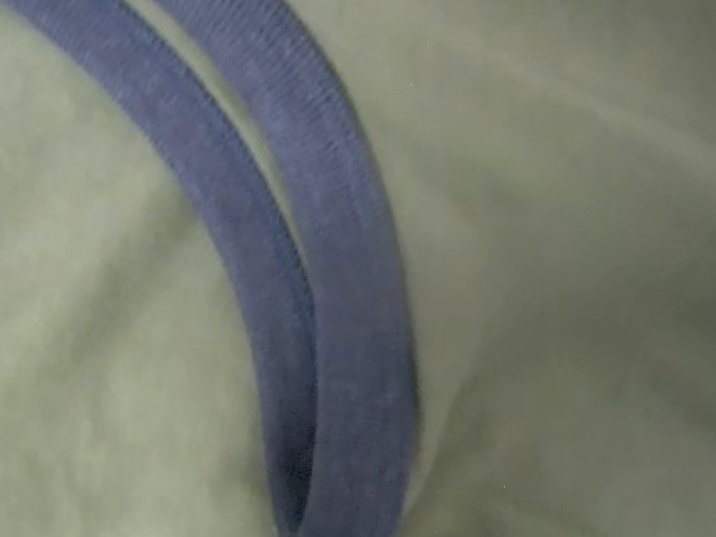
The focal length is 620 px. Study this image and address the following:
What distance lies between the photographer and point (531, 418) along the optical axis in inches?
5.12

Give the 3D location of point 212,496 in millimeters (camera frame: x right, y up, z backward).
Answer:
(-32, -46, -129)

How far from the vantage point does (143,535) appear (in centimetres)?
12.8

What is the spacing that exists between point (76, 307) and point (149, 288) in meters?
0.016

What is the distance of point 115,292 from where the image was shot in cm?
12.7

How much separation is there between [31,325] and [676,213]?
0.435 ft

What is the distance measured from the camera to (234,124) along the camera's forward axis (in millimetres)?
130

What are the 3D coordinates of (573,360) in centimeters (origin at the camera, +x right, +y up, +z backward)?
(4.2, -1.8, -13.0)

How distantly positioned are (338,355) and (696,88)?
0.279 feet

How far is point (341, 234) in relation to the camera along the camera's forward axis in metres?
0.129

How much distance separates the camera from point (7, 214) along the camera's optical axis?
12.8cm

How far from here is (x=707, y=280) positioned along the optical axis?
12.9 centimetres

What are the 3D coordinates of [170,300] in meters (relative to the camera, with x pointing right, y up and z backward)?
(-0.040, -0.007, -0.128)

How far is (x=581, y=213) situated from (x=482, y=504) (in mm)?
59

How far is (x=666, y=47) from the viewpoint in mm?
131

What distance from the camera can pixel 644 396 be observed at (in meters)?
0.130

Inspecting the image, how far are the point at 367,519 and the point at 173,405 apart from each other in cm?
4.7

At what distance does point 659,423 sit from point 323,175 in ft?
0.268
